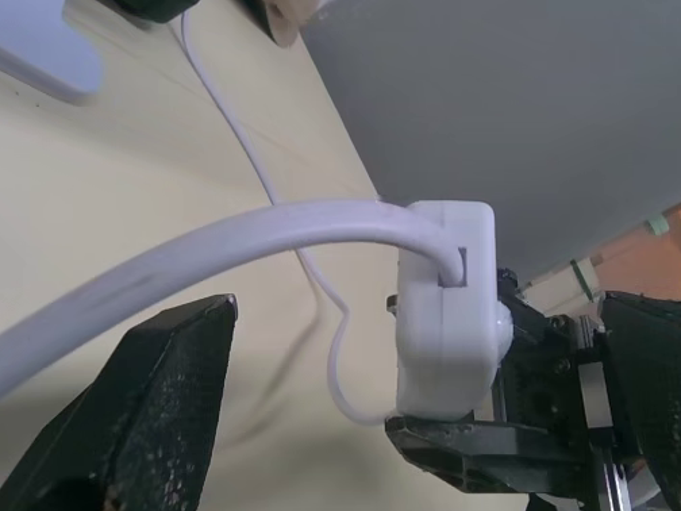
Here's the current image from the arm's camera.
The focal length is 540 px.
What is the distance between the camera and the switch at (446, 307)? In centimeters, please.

roughly 9.3 centimeters

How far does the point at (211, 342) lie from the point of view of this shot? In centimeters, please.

roughly 8.9 centimeters

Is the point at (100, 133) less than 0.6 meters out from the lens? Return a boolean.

true

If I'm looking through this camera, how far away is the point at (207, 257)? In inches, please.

roughly 2.7 inches

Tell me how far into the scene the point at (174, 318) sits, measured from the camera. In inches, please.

roughly 3.3 inches

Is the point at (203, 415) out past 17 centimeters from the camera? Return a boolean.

false

